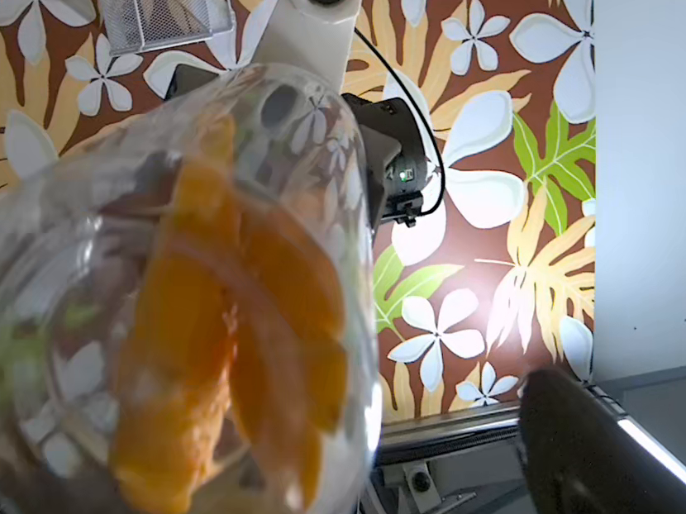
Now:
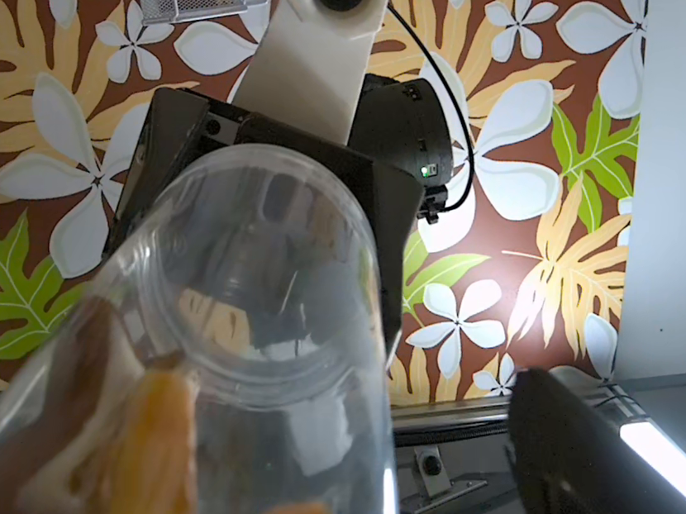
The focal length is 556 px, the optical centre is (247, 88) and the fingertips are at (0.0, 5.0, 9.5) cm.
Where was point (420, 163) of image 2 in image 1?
[398, 167]
